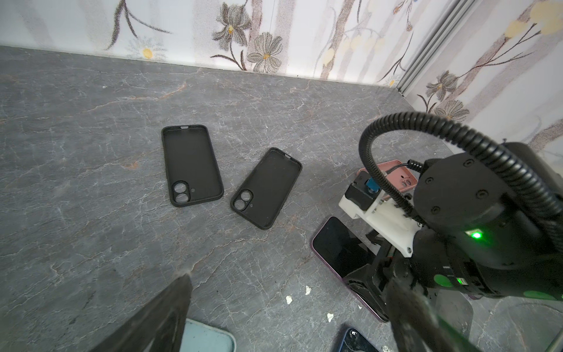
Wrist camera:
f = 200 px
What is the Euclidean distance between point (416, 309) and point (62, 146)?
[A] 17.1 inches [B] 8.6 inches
A
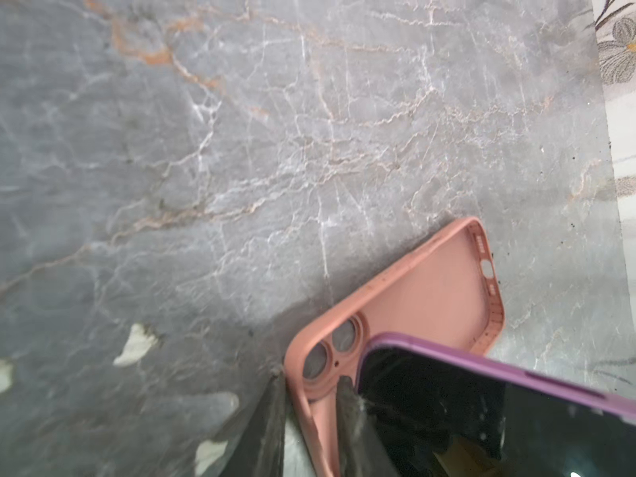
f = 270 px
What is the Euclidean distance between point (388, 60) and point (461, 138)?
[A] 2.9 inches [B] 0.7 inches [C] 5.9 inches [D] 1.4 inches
A
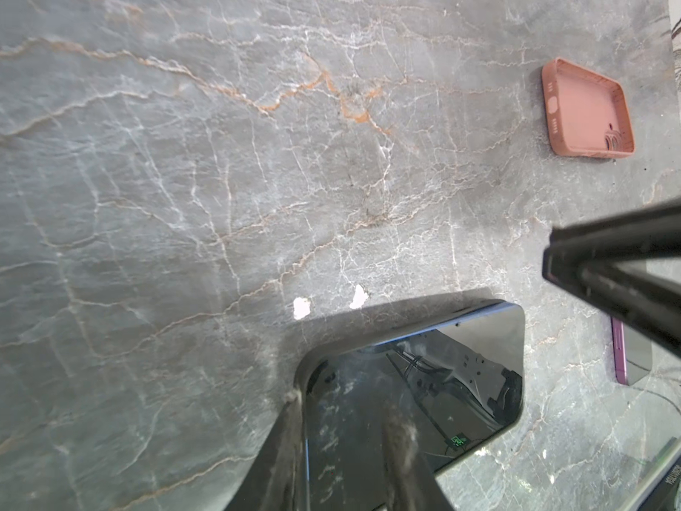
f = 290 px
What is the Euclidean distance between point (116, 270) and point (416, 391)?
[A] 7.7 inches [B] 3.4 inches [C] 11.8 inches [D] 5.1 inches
D
